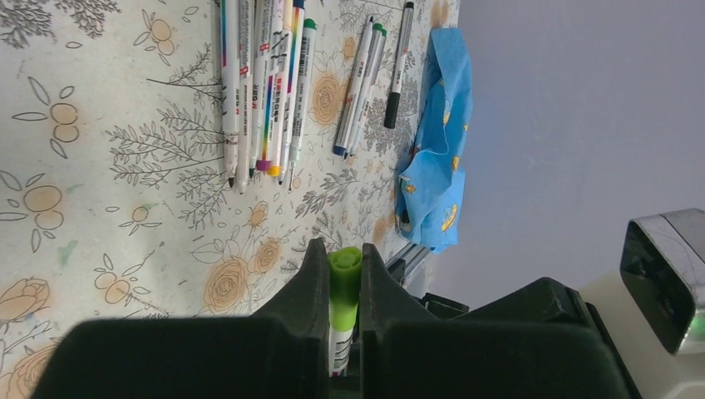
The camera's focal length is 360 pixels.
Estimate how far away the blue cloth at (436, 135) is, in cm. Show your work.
Physical size ≈ 32.6 cm
Opposite edges: (422, 246), (451, 28)
Size in pixels = √((451 − 422)² + (246 − 28)²) = 220 px
Distance = focal length × physical size ÷ size in pixels = 360 × 32.6 ÷ 220 = 53.3 cm
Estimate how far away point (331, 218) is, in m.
0.361
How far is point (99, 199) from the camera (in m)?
0.168
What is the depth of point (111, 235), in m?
0.176
